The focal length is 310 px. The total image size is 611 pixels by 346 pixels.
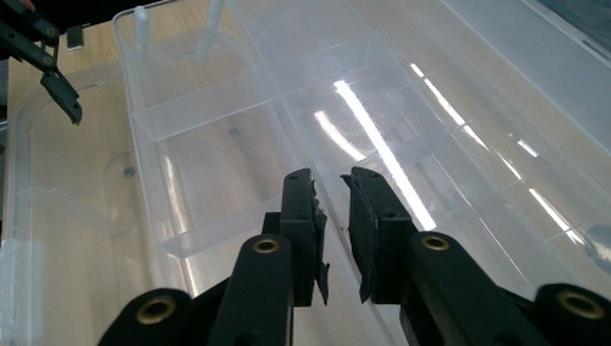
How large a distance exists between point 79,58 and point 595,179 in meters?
0.633

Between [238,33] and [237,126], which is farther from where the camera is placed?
[238,33]

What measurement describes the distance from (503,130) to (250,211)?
285 mm

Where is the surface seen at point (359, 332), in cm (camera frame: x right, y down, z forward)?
(4.4, 12.8, 25.2)

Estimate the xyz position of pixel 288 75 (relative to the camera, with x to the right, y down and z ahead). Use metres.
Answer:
(-0.020, -0.123, 0.395)

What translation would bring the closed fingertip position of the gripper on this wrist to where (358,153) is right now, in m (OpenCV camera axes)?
(0.048, -0.027, 0.222)

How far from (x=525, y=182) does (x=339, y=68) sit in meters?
0.242

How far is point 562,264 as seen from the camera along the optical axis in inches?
10.62

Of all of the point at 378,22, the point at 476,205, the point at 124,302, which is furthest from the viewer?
the point at 378,22

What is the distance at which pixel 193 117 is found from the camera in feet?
1.211

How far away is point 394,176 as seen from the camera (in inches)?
12.54

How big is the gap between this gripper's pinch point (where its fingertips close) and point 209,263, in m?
0.211

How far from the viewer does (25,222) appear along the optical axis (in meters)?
0.212

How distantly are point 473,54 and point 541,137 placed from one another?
136 mm

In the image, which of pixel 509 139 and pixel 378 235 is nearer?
pixel 378 235

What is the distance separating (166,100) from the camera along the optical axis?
0.385 m

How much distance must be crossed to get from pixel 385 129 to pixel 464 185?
100mm

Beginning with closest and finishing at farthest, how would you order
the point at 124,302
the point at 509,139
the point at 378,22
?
the point at 124,302, the point at 509,139, the point at 378,22

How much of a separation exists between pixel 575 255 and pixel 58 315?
455 mm

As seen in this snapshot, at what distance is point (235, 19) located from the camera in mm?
456

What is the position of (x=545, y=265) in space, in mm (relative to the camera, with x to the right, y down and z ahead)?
(209, 81, 270)

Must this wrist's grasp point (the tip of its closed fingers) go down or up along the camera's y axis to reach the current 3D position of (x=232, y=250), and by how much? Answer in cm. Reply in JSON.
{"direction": "down", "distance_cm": 6.5}

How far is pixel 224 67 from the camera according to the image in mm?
409

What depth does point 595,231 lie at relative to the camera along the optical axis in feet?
0.928

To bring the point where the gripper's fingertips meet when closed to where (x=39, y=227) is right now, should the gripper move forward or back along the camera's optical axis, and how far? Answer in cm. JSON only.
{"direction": "forward", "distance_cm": 10.8}

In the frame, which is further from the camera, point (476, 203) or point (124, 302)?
point (476, 203)

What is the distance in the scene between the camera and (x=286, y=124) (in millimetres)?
357
